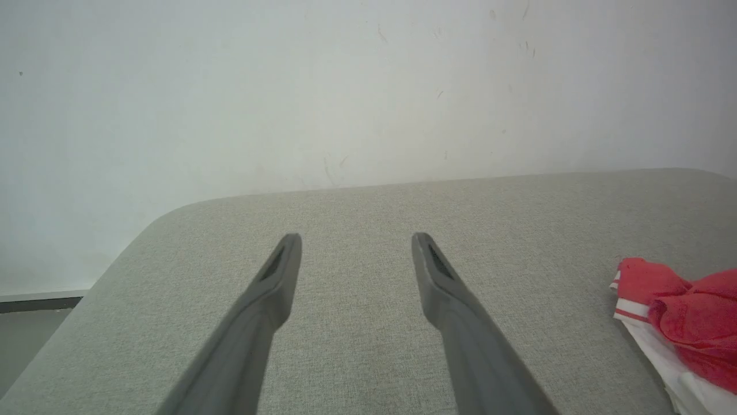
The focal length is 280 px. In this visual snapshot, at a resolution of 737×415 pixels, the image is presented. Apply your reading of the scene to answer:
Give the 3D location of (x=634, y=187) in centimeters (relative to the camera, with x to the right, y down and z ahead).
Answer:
(42.6, -1.9, 43.8)

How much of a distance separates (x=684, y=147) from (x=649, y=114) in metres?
0.180

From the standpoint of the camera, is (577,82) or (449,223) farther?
(577,82)

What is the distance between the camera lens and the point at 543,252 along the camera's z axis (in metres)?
0.302

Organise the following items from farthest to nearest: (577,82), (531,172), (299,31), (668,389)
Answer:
1. (531,172)
2. (577,82)
3. (299,31)
4. (668,389)

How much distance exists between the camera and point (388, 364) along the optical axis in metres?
0.210

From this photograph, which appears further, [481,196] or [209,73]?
[209,73]

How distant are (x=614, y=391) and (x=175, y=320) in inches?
14.08

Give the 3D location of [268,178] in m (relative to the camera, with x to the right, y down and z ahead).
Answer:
(-0.219, -0.046, 0.634)

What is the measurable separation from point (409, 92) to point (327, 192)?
10.46 inches

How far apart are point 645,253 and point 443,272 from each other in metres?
0.348

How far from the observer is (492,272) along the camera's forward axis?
0.915ft

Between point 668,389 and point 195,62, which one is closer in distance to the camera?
point 668,389

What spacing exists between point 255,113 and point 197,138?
13.6 centimetres

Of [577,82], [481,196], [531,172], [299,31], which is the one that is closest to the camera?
[481,196]

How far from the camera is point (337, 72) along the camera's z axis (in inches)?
20.98

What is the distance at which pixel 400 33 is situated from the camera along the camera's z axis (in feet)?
1.667

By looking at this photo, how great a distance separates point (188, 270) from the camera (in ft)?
1.048

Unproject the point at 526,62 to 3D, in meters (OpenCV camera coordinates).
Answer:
(0.316, -0.272, 0.554)

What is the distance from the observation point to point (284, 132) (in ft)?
1.916

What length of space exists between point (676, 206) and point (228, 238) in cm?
61.8

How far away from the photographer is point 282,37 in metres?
0.495

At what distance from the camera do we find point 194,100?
53.7cm
